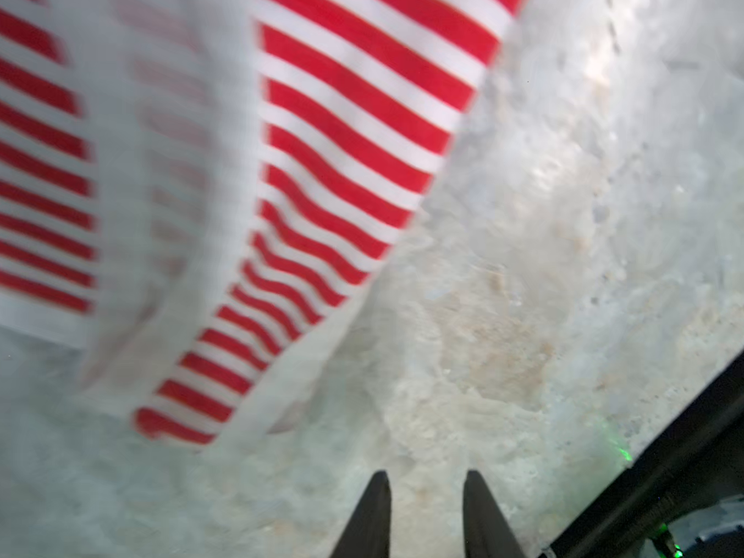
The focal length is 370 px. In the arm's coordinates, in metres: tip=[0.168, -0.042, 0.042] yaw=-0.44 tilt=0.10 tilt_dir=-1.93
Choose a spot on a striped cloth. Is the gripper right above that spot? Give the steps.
Striped cloth: at (83, 172)
Spot straight below the gripper: (422, 360)
Offset right in the image ≈ -0.085 m
Offset up in the image ≈ 0.064 m
Image right, in the arm's axes = (cos(yaw), sin(yaw)) = (cos(-0.44), sin(-0.44)) = (0.905, -0.426)
Image up, in the arm's axes = (-sin(yaw), cos(yaw)) = (0.426, 0.905)
Move = offset right × image right + offset up × image up = -0.085 × (0.905, -0.426) + 0.064 × (0.426, 0.905) = (-0.050, 0.094) m
New position = tip + move = (0.168, -0.042) + (-0.050, 0.094) = (0.118, 0.052) m
Distance to move = √((-0.050)² + 0.094²) = 0.106 m
Lined up (within 0.02 m)? 0.106 ≥ 0.02, so no
